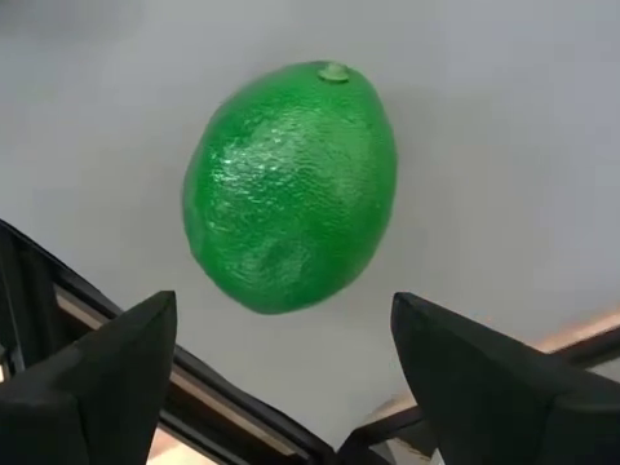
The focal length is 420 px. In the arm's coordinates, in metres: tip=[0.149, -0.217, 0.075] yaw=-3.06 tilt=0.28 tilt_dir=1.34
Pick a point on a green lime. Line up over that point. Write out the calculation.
Green lime: at (289, 186)
Going straight down, the gripper lands at: (287, 277)
Offset right in the picture ~ -0.001 m
Offset up in the picture ~ 0.026 m
Picture right, in the arm's axes = (cos(yaw), sin(yaw)) = (cos(-3.06), sin(-3.06)) = (-0.997, -0.082)
Picture up, in the arm's axes = (-sin(yaw), cos(yaw)) = (0.082, -0.997)
Move = offset right * picture right + offset up * picture up = -0.001 * (-0.997, -0.082) + 0.026 * (0.082, -0.997) = (0.003, -0.026) m
Target = tip + move = (0.149, -0.217) + (0.003, -0.026) = (0.152, -0.243) m
Length of the move = sqrt(0.003**2 + (-0.026)**2) = 0.026 m
Already lined up (within 0.02 m)? 0.026 >= 0.02, so no
